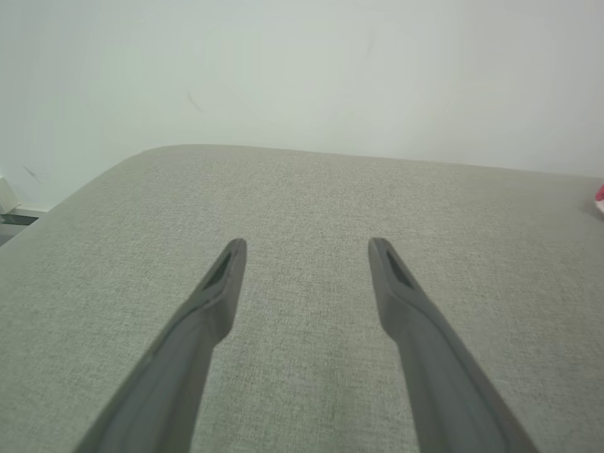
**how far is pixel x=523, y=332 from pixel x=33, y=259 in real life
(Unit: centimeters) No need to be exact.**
38 centimeters

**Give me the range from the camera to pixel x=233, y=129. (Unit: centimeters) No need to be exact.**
61 centimeters

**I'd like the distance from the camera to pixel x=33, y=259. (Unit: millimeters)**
255 millimeters

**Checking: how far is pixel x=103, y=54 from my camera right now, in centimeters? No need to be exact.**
57 centimeters

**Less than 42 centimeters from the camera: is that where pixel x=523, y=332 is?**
yes

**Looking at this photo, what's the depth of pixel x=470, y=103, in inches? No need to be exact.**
20 inches

